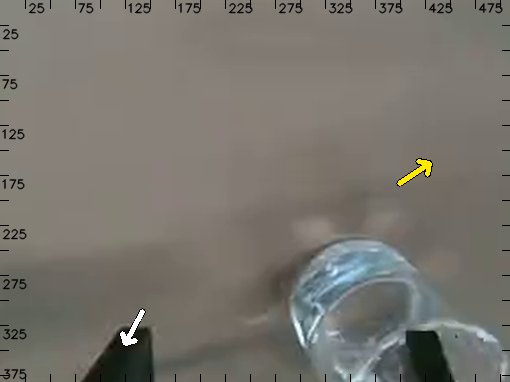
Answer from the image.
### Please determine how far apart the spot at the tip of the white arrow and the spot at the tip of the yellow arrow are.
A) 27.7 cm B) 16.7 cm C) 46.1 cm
B

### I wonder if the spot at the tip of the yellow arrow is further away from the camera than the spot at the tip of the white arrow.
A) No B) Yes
B

